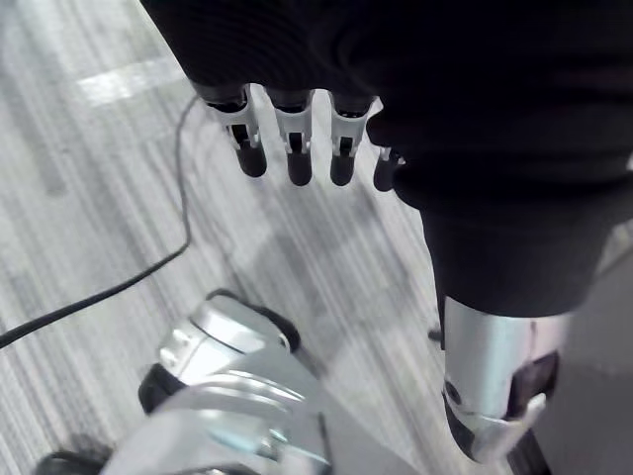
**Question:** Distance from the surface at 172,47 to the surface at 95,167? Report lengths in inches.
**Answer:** 24.9 inches.

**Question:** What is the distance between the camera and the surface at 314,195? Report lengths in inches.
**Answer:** 25.7 inches.

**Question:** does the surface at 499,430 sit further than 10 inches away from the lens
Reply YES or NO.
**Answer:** NO.

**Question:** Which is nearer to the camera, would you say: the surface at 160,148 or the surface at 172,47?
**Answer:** The surface at 172,47.

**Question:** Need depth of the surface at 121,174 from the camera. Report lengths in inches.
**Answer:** 22.4 inches.

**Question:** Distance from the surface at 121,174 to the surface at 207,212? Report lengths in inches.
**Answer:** 6.8 inches.

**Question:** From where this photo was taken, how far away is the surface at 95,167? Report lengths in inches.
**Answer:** 22.1 inches.

